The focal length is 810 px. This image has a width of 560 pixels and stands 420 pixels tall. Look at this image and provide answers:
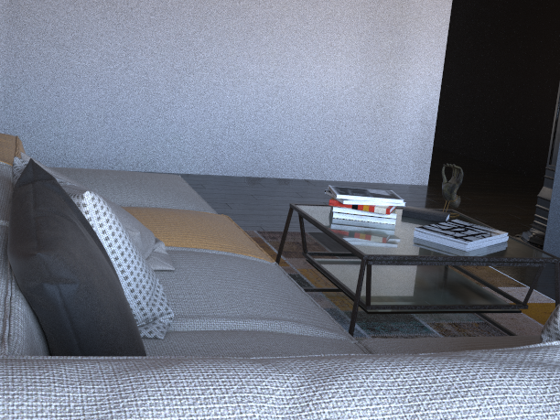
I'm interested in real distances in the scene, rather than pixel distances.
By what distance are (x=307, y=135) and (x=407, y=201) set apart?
98cm

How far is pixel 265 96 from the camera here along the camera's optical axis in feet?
20.2

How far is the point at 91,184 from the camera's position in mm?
3338

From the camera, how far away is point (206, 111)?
6.05m

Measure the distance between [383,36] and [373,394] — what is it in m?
5.62

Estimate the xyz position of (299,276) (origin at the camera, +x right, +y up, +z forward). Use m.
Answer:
(0.09, -0.30, 3.73)

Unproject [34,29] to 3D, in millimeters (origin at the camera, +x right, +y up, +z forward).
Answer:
(-1699, 1246, 5552)

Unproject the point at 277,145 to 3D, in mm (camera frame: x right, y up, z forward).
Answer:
(-18, 505, 6277)

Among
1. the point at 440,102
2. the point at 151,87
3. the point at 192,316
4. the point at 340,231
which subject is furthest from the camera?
the point at 440,102

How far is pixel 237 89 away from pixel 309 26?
2.43 ft

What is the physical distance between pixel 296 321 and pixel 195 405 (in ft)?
3.61

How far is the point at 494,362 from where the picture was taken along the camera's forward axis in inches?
43.9

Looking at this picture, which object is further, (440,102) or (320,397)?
(440,102)

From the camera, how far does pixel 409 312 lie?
110 inches

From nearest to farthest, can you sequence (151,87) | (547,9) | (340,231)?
(340,231)
(151,87)
(547,9)

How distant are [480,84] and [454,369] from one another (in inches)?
319

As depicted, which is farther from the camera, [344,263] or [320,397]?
[344,263]

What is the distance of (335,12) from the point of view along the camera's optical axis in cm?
617

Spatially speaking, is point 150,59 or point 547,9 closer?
point 150,59

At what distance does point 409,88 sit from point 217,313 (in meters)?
4.87

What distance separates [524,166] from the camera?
800cm

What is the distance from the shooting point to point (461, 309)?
9.42 feet

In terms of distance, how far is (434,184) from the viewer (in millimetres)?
6839
